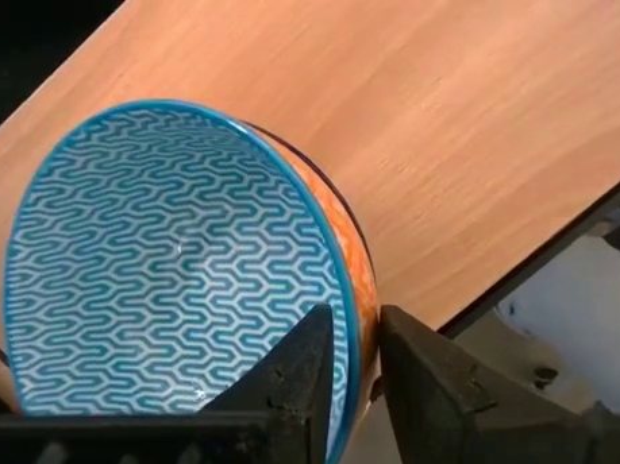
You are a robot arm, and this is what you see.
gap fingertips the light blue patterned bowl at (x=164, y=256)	7.5 centimetres
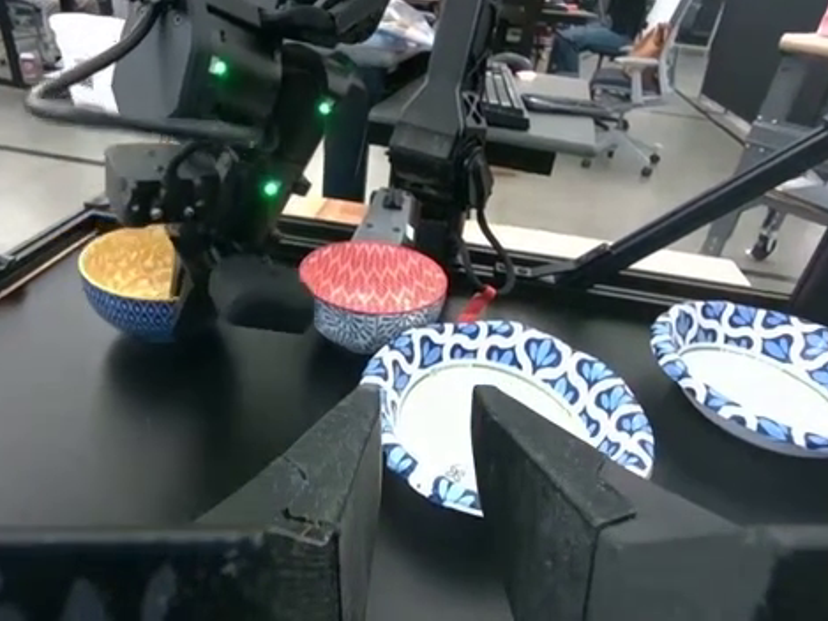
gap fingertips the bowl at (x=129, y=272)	42.7 centimetres
